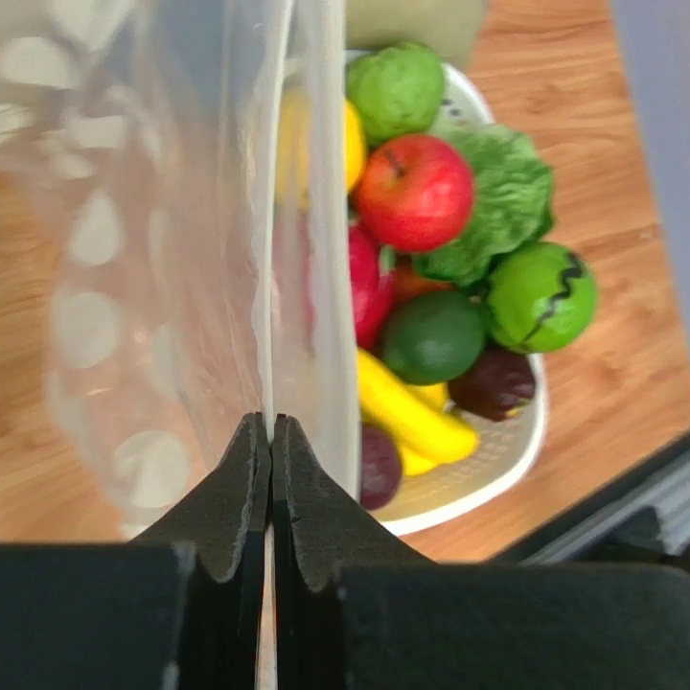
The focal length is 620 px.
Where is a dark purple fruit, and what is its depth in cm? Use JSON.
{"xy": [379, 451], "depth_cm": 41.6}
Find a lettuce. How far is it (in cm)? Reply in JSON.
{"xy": [511, 221], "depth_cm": 44.5}
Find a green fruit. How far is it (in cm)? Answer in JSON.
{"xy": [540, 300], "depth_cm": 43.7}
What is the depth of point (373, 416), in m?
0.441
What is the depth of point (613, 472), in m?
0.701
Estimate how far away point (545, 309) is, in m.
0.436
